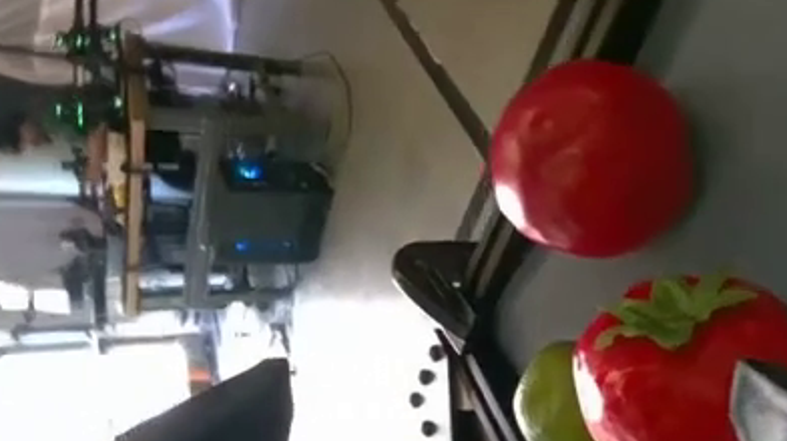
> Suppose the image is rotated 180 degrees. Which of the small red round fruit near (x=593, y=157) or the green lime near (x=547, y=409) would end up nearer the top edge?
the green lime
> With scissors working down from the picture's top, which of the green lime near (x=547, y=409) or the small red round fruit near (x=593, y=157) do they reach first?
the small red round fruit
